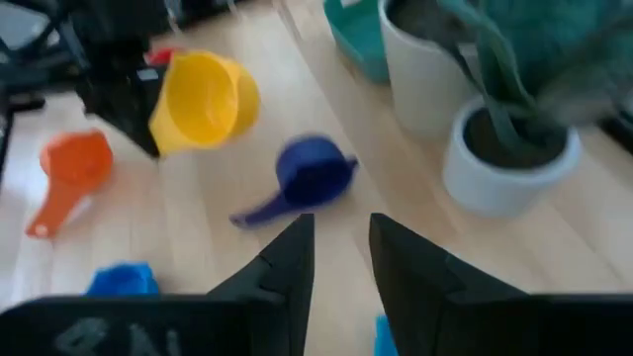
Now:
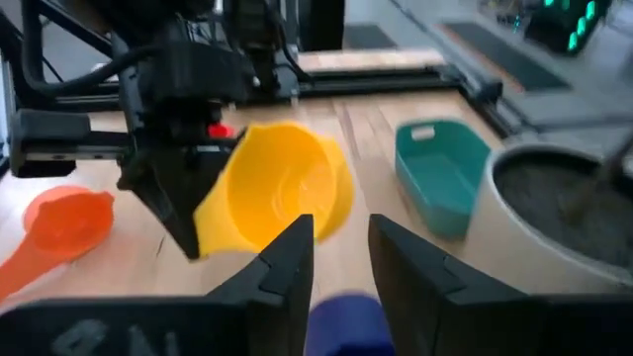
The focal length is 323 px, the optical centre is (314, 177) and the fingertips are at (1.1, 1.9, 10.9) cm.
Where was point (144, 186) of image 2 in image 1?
[106, 111]
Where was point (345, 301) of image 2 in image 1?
[303, 143]
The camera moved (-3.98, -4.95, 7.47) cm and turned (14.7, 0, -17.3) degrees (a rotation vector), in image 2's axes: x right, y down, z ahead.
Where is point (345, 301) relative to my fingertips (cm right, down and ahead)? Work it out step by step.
Match in image 1: (303, 143)
Lens distortion: small
Corrected for the turn = (303, 143) rotated by (-14.7, 0, 17.3) degrees = (301, 223)
Parallax in y = 223 - 301 = -78 px
Pixels from centre = 223 - 177 = 46 px
Depth = (focal length · move down - pixels from centre · move ahead) / parallax = (323 · (-4.95) - 46 · 7.47) / (-78) = (-1598.85 - 343.62) / (-78) = -1942.47 / (-78) = 24.9 cm
Right of the camera = (x - centre x) · depth / focal length = (345 - 314) · 24.9 / 323 = 2.4 cm
Down from the camera = (y - centre y) · depth / focal length = (301 - 177) · 24.9 / 323 = 9.6 cm
From the fingertips = (right, down, depth) - fingertips = (2.4, 9.6, 24.9) - (1.1, 1.9, 10.9) = (1.3, 7.7, 14.0) cm
If I closed now, would that point be between the fingertips? no
